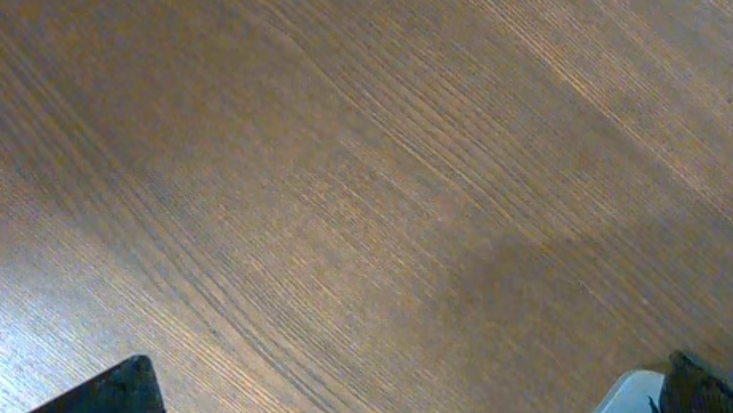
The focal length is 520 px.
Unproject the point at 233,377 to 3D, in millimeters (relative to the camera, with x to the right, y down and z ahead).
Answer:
(-83, 108, 337)

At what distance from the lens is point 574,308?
0.333 meters

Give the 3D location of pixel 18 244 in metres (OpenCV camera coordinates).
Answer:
(-0.218, 0.024, 0.346)

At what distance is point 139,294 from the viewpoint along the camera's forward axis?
1.121 feet

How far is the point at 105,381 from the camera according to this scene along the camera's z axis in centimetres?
8.5

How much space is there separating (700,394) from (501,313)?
0.859 feet

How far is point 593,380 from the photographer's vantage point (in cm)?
32.9

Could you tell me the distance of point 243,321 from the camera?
33.9 cm

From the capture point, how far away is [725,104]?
0.339 meters

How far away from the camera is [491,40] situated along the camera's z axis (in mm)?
347

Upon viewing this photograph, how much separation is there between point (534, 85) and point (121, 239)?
0.948 ft

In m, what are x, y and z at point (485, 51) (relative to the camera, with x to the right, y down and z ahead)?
(0.082, -0.106, 0.346)

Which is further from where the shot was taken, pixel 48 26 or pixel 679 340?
pixel 48 26

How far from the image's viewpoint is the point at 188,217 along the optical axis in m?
0.344

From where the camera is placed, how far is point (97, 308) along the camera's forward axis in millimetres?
342

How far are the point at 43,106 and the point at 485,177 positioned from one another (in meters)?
0.290

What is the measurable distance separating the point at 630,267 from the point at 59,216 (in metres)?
0.373

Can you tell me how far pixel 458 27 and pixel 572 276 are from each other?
0.185 metres

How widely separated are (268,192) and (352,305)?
0.091 meters
